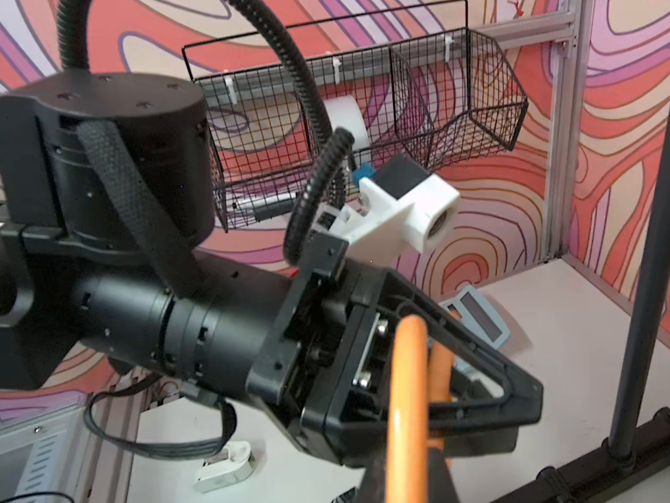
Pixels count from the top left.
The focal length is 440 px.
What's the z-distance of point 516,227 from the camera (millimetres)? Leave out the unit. 764
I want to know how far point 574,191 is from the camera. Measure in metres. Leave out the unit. 0.722
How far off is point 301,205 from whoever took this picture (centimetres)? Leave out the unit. 19.9
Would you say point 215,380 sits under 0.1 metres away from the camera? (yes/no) No.
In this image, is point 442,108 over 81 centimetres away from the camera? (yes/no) No.
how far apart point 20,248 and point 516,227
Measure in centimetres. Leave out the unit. 72.6
